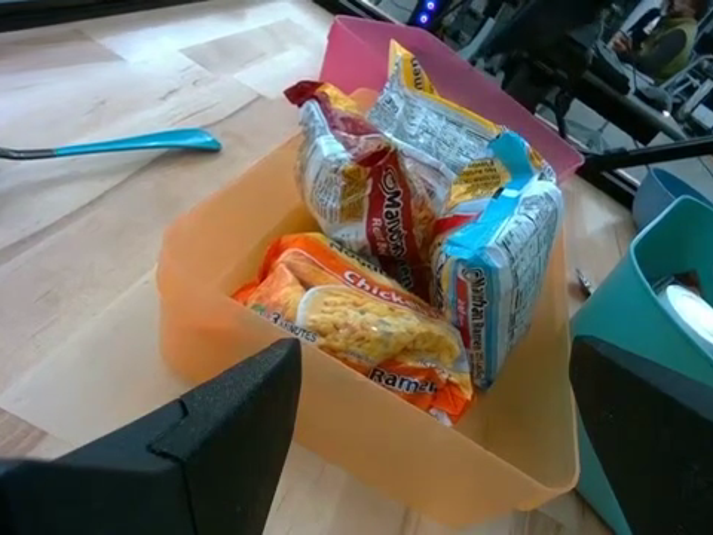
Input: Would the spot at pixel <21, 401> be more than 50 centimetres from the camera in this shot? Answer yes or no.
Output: No.
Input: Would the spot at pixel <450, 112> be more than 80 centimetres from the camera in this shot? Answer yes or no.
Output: No.
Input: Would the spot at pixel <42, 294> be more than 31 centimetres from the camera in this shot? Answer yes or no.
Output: No.
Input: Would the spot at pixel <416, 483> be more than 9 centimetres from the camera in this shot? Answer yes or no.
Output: Yes.
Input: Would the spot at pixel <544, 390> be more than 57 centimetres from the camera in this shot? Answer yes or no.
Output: No.
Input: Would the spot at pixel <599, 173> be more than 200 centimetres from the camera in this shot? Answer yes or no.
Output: No.
